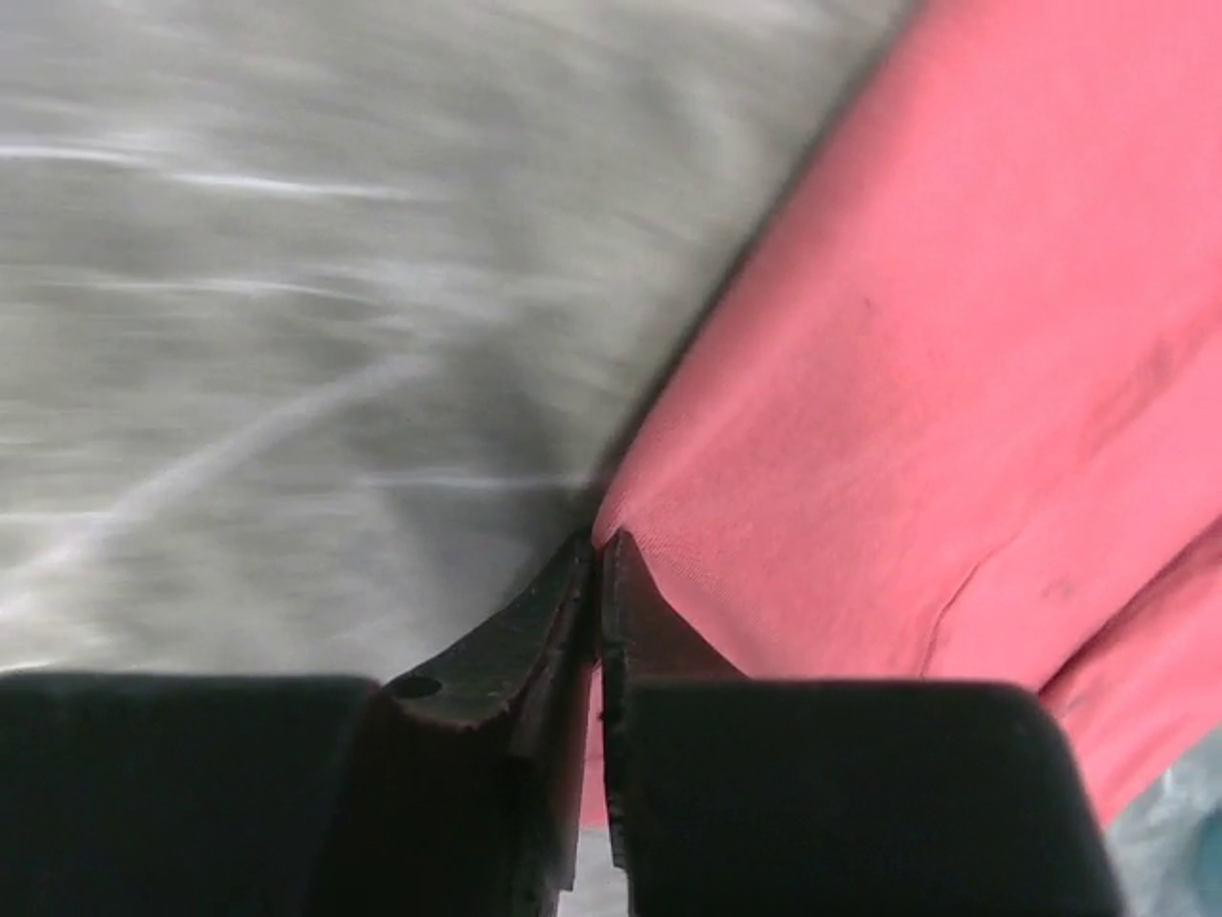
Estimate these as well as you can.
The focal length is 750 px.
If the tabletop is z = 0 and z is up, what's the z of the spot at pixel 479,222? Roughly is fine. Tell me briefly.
Its height is 0 centimeters.
